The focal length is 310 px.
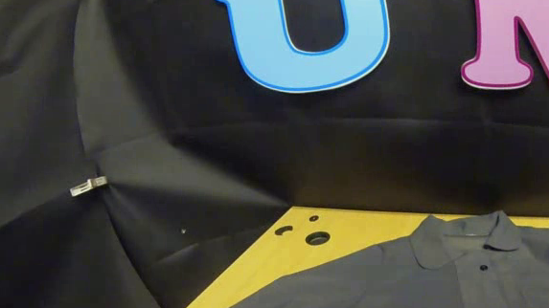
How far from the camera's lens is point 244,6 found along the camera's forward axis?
53.7 centimetres

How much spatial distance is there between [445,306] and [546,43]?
1.586 ft

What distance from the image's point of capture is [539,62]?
0.319m

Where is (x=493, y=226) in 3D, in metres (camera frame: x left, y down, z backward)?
(-0.423, 0.151, -0.469)

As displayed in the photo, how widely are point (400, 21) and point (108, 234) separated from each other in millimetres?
844

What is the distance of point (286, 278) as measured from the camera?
0.504 m

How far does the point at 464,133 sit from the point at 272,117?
0.374m

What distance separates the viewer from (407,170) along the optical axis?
0.554 m

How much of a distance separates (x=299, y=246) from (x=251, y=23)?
0.519m

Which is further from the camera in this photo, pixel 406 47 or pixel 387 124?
pixel 387 124

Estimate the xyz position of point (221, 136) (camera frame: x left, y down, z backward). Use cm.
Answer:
(12.7, -5.0, -72.9)

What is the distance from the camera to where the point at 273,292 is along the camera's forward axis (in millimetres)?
477

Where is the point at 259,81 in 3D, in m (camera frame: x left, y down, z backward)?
(0.036, -0.162, -0.597)

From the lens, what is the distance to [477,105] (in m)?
0.418

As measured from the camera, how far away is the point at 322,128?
1.951 feet

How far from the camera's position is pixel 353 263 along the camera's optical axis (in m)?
0.501

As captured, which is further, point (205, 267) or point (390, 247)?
point (205, 267)

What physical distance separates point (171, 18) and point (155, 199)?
20.09 inches

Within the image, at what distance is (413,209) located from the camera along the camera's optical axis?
59.5cm

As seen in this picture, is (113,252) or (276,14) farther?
(113,252)

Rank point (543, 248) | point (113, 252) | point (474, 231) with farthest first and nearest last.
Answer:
point (113, 252) > point (474, 231) > point (543, 248)

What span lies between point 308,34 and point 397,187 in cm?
38.3

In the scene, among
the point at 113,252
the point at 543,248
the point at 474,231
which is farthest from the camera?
the point at 113,252
